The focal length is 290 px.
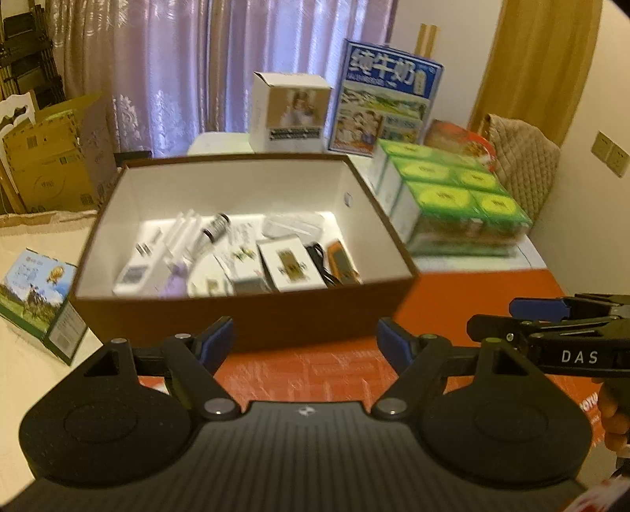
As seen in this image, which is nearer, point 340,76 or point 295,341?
point 295,341

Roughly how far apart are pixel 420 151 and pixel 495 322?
0.487 meters

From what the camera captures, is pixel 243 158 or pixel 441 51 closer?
pixel 243 158

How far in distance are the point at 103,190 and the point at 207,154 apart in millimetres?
888

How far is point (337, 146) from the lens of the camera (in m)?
0.691

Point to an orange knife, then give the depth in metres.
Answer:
(343,264), 0.415 metres

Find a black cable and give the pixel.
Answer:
[319, 260]

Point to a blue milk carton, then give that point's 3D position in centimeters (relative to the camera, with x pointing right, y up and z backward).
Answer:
(386,106), at (18.6, 33.2, -60.8)

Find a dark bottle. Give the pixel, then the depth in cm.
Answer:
(217, 229), 42.7 cm

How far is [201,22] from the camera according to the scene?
103.1 cm

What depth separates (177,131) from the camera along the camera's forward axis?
58.09 inches

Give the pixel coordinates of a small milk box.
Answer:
(36,292)

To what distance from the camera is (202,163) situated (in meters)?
0.396

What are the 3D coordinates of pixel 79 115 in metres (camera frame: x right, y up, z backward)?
(-0.768, 0.454, -0.692)

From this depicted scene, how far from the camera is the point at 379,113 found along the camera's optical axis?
0.622m

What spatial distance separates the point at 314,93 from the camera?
516 mm

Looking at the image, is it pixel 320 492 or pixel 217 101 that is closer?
pixel 320 492

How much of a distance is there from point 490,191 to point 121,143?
6.048ft

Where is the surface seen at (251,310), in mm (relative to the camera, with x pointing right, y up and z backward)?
(-49, -54, -254)

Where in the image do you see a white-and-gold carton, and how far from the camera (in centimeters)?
[288,268], 37.2 centimeters

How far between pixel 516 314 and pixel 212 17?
151.0cm

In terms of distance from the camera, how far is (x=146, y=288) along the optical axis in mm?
307

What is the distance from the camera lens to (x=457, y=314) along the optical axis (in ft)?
1.298
